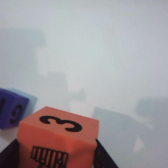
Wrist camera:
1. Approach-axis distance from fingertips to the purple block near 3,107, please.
About 114 millimeters
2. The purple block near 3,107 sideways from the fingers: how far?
Left: 92 millimeters
